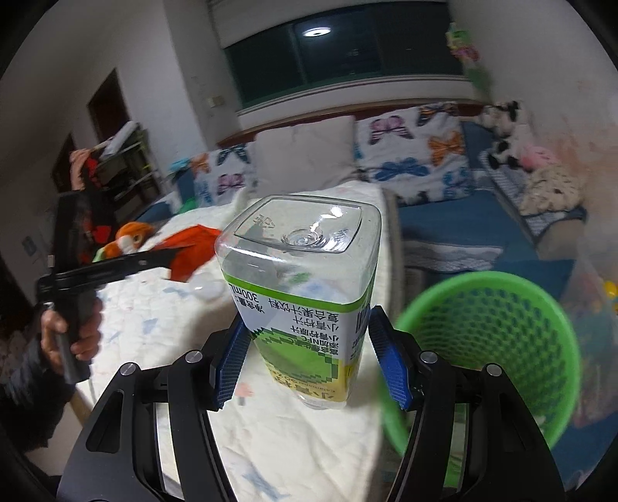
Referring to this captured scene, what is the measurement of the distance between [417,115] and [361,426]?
3.886 ft

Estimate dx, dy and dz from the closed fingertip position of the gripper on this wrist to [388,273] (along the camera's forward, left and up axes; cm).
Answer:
(20.5, -11.3, 0.1)

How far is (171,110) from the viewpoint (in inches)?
55.53

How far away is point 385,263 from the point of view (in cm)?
35.0

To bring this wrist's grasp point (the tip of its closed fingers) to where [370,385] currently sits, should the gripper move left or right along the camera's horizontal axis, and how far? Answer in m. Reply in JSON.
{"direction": "right", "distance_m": 0.060}

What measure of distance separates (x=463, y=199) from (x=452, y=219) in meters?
0.210

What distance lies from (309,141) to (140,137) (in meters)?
1.632

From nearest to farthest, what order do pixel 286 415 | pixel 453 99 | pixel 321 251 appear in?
pixel 321 251 → pixel 286 415 → pixel 453 99

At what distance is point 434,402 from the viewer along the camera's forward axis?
5.0cm

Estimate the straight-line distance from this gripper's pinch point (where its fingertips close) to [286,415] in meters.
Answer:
0.157

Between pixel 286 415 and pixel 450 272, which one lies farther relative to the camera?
pixel 450 272

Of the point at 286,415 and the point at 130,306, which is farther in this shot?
the point at 130,306

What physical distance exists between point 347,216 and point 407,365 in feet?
0.183

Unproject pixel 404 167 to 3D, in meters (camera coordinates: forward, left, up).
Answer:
(1.007, -0.438, 0.381)

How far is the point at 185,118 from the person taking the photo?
1439 millimetres

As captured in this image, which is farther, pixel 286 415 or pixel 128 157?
pixel 128 157

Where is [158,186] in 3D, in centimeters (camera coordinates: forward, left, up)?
(191.1, 147.3, 60.7)

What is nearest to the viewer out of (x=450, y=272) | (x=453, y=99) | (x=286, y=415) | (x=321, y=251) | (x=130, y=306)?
(x=321, y=251)

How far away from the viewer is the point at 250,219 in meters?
0.084

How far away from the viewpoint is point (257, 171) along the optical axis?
130.2 centimetres

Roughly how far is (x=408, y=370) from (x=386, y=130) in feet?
3.763

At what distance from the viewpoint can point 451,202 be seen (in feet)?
3.223

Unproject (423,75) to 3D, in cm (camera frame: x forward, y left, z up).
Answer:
(132.4, -87.4, 134.8)

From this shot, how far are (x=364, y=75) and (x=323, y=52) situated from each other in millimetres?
400

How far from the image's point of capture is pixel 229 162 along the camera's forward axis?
50.90 inches

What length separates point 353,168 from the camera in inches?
43.98

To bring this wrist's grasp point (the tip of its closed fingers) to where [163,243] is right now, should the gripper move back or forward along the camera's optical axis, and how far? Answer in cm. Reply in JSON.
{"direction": "forward", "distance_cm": 12.3}
